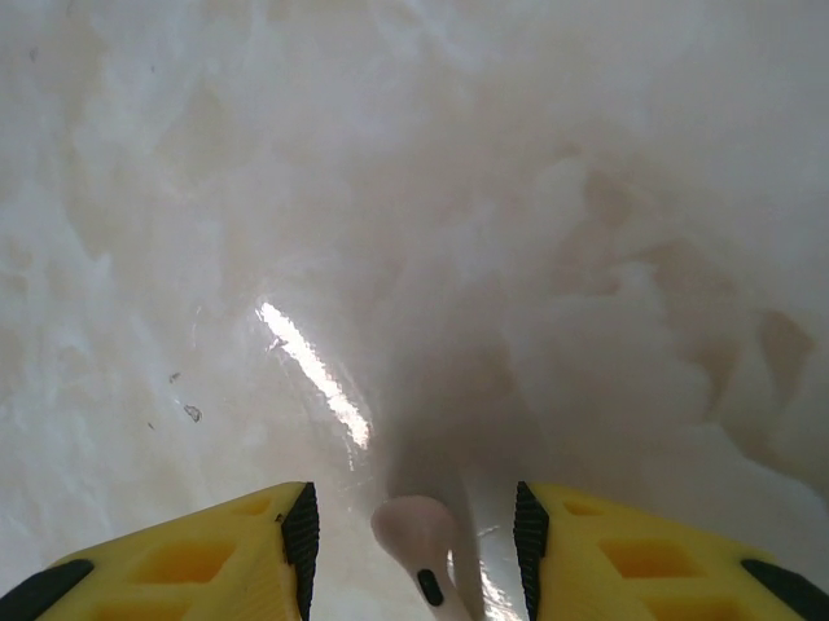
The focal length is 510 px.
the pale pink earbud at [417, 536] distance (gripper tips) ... 1 cm
